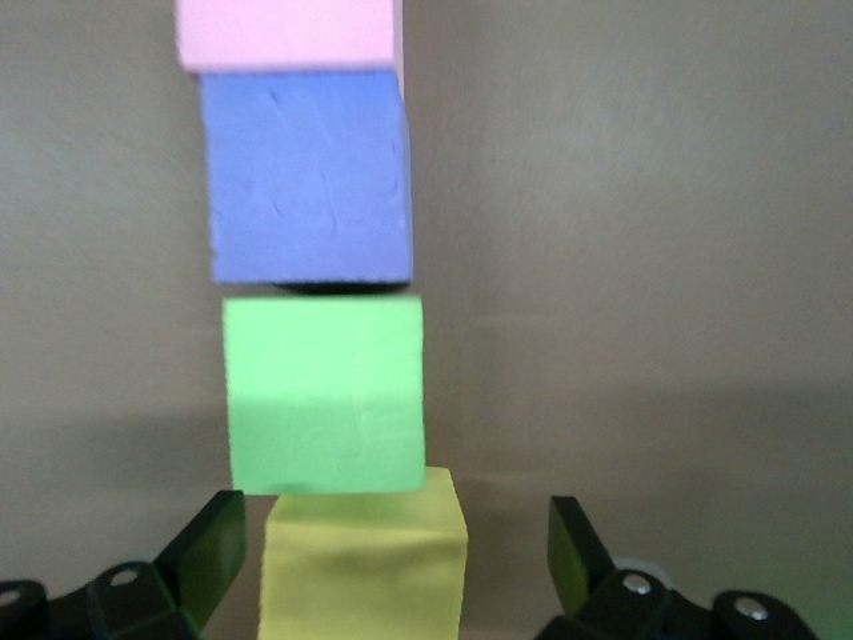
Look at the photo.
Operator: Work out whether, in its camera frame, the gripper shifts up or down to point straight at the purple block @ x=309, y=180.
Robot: For the jaws to point directly at the purple block @ x=309, y=180, the camera frame direction is up.
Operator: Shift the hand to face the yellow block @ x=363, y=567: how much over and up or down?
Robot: The in-plane displacement between the gripper axis and the yellow block @ x=363, y=567 amounts to 0.4 inches left and 0.3 inches down.
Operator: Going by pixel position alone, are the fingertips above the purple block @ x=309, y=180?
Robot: No.
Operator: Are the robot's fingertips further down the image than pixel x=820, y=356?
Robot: Yes.
